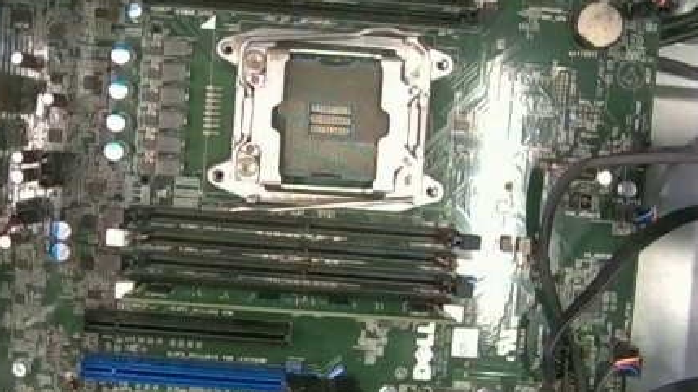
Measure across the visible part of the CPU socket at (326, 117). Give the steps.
Actual size ≈ 8.4 cm
Edge pixels: (234, 110), (426, 125)
Size in pixels = √((426 - 234)² + (125 - 110)²) = 193 px
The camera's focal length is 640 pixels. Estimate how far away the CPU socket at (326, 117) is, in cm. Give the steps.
Depth = focal length · actual size / size in pixels = 640 · 8.4 / 193 = 27.9 cm
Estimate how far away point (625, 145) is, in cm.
28.5
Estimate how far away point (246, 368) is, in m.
0.286
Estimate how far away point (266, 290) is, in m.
0.284
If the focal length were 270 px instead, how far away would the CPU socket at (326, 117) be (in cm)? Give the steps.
Depth = focal length · actual size / size in pixels = 270 · 8.4 / 193 = 11.8 cm
